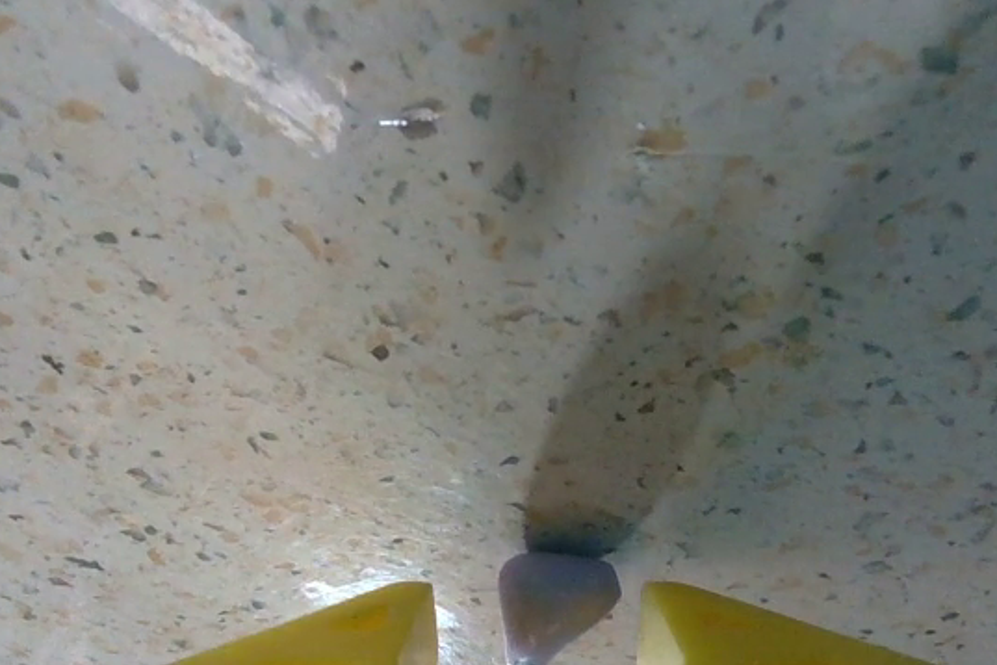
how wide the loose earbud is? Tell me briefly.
About 13 millimetres, judging by the image.
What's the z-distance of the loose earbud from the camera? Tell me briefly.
91 millimetres from the camera.
